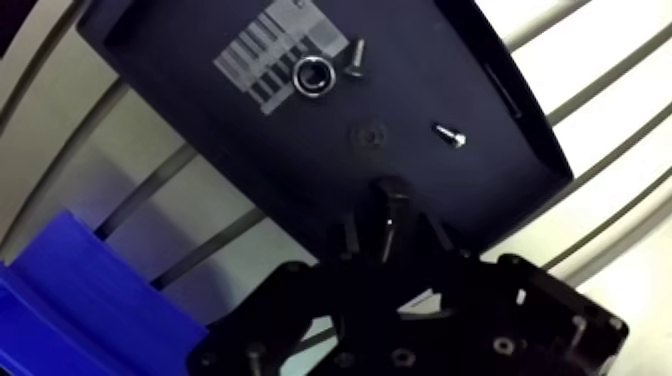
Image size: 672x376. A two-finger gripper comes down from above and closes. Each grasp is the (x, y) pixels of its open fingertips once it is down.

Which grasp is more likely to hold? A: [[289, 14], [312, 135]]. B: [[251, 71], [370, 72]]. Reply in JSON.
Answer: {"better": "A", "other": "blocked"}

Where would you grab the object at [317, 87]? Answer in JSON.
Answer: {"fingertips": [[294, 129], [334, 14]]}

